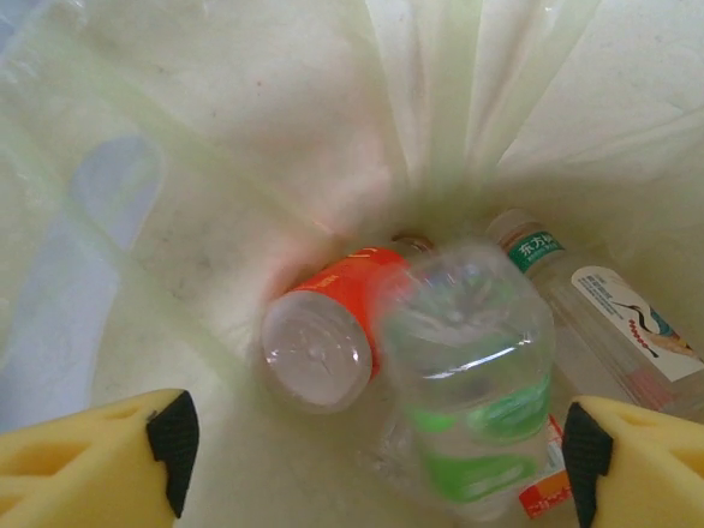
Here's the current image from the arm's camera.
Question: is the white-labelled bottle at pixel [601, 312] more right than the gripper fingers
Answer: Yes

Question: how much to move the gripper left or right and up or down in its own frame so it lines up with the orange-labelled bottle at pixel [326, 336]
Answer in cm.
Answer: Left: 2.5 cm; down: 6.5 cm

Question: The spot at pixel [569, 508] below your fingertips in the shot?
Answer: Yes

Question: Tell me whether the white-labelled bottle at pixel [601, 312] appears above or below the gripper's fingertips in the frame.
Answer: Above

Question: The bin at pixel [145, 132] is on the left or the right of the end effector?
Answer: Left

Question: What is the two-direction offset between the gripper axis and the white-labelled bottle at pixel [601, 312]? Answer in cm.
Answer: Right: 11.9 cm; down: 7.2 cm

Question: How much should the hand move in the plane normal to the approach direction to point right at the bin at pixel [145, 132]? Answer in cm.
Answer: Left: 6.5 cm; up: 4.3 cm

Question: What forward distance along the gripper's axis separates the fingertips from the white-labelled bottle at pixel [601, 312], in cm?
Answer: ~14.3 cm

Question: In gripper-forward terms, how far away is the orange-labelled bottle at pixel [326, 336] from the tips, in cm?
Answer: ~11.2 cm

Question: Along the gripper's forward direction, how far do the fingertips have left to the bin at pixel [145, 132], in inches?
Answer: ~2.4 in

